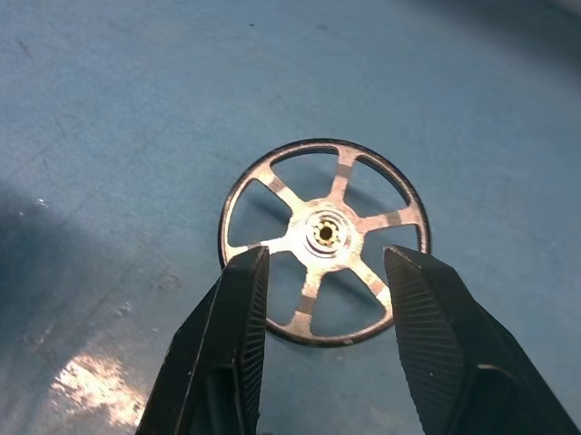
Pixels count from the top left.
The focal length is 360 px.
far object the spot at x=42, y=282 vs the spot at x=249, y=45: the spot at x=249, y=45
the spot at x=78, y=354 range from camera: 136 mm
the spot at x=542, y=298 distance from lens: 182 mm
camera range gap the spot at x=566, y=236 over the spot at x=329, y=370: 61 mm
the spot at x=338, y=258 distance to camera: 135 mm
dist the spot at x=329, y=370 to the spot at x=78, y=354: 98 mm
